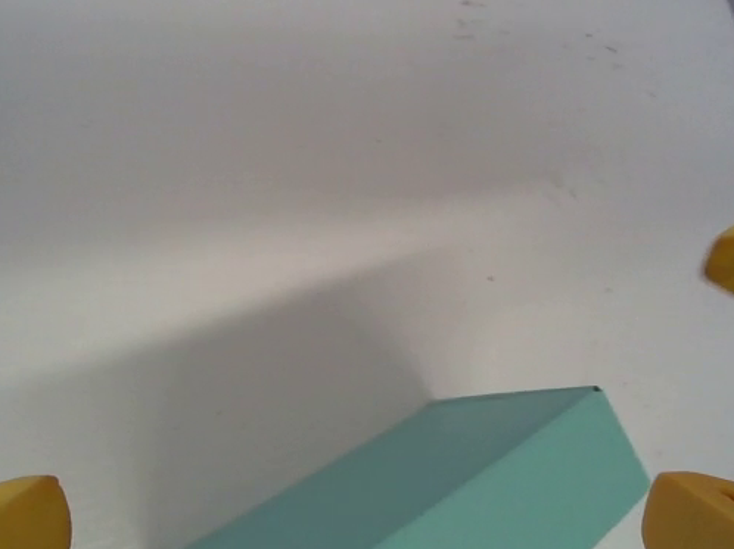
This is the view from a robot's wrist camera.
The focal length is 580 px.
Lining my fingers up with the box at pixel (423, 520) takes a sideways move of 20 mm right.
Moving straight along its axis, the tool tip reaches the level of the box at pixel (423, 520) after 52 mm.
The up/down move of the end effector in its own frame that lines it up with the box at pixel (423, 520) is 61 mm down.
